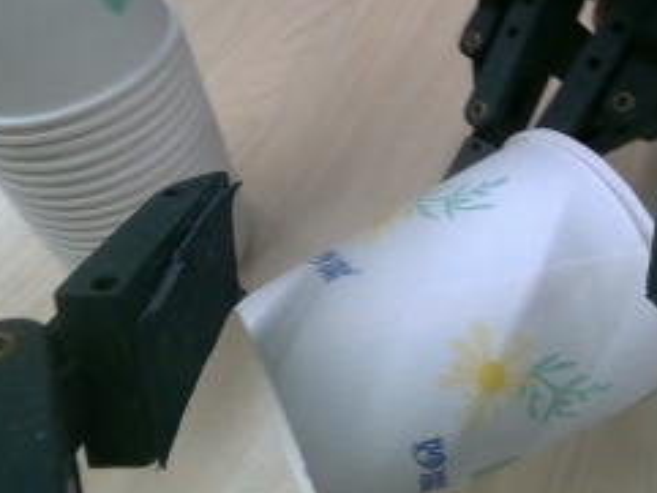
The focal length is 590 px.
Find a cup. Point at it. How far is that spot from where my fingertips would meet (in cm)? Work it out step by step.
Where the fingertips would meet: pixel (435, 208), depth ≈ 11.4 cm
Cup: pixel (462, 336), depth ≈ 11.9 cm
Forward = object depth − fingertip depth = 11.9 − 11.4 = 0.5 cm
Right of the fingertips ≈ 0.6 cm
Down from the fingertips ≈ 2.6 cm
Distance = √(forward² + right² + down²) = √(0.5² + 0.6² + 2.6²) = 2.7 cm
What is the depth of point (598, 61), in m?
0.149
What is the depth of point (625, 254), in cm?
12.6
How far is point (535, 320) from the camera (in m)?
0.122
